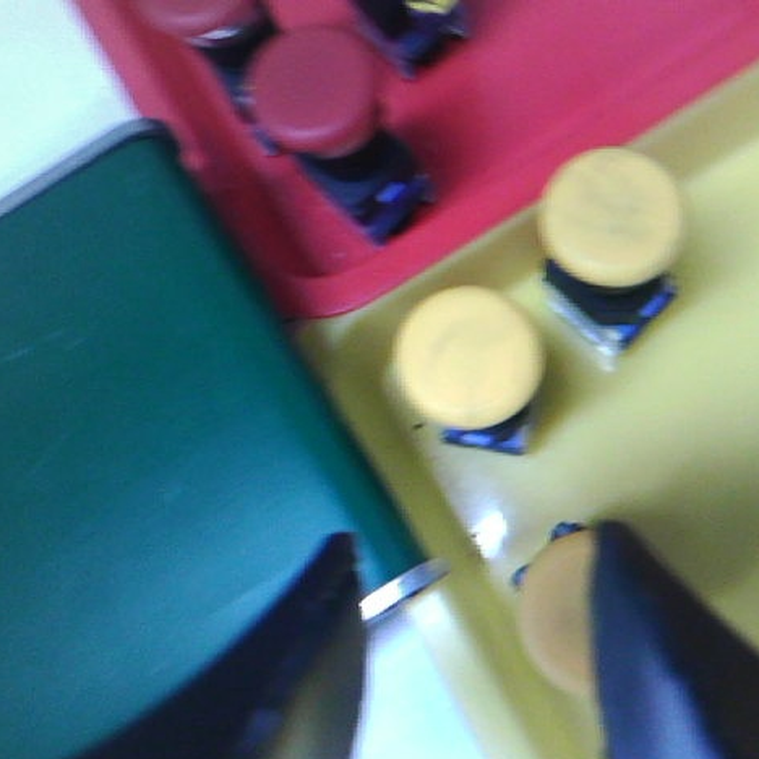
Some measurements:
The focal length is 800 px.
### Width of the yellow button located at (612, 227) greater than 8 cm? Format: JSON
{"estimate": false}

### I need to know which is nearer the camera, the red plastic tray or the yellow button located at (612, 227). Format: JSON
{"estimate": "yellow button"}

